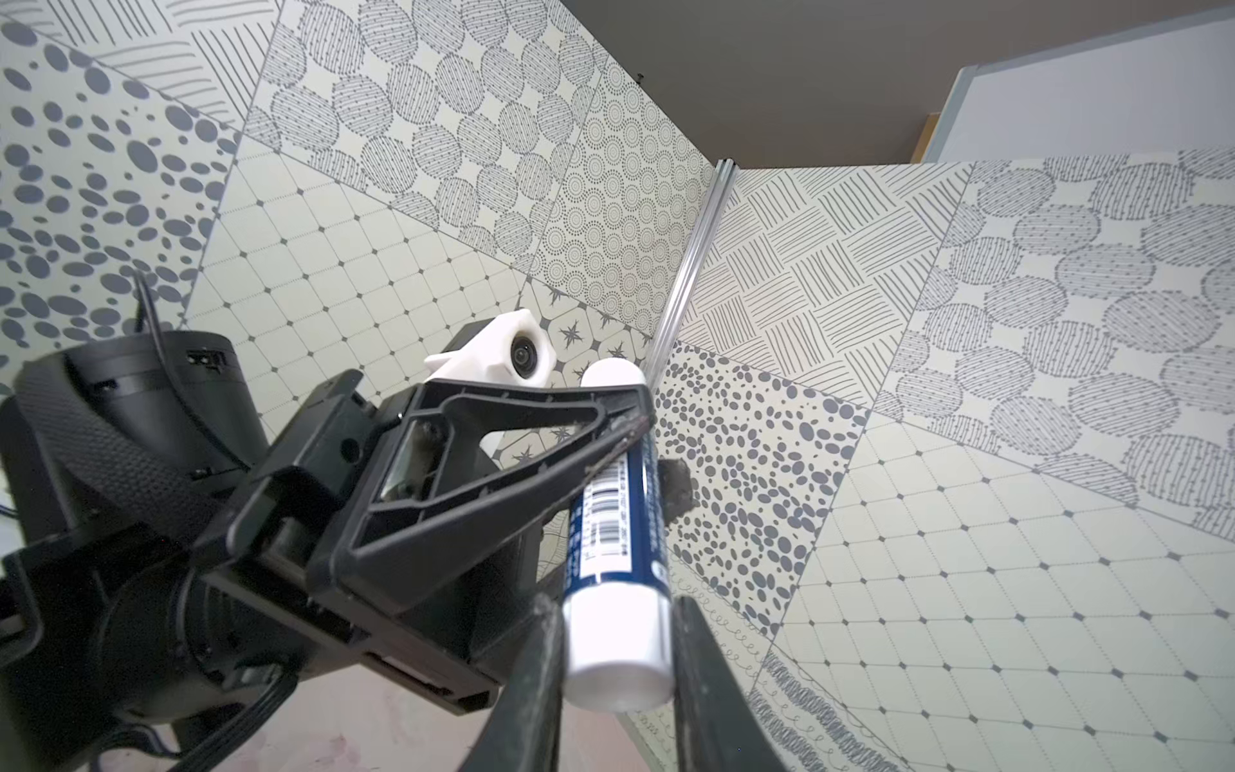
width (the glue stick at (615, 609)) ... 2.2 centimeters.
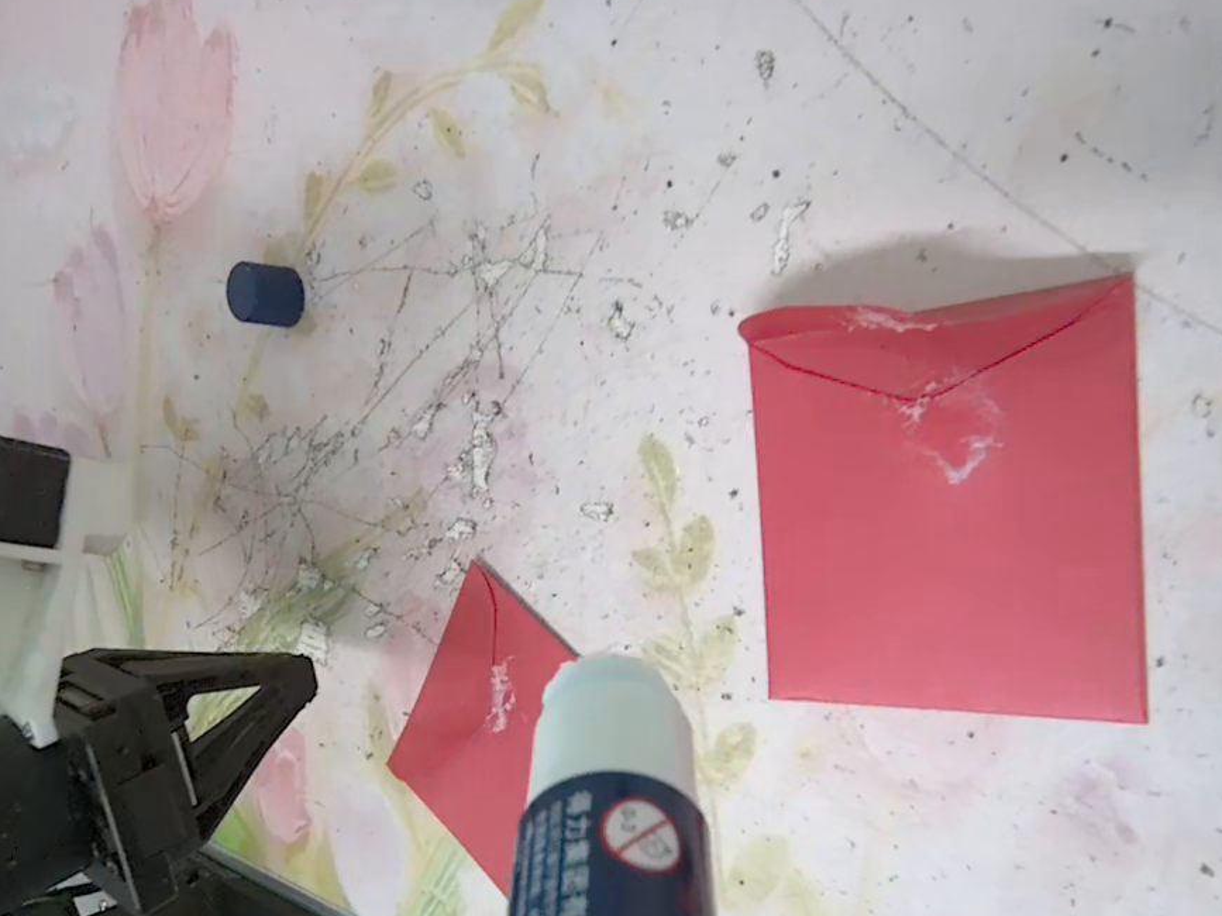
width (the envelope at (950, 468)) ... 10.7 centimeters.
